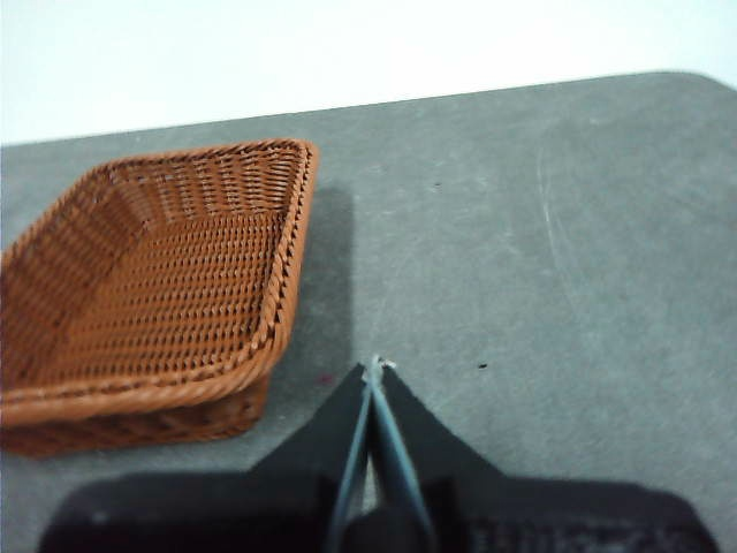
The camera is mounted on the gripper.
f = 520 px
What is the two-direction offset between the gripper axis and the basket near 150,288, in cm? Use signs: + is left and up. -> 16.1, -7.1
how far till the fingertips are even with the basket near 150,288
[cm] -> 22.7
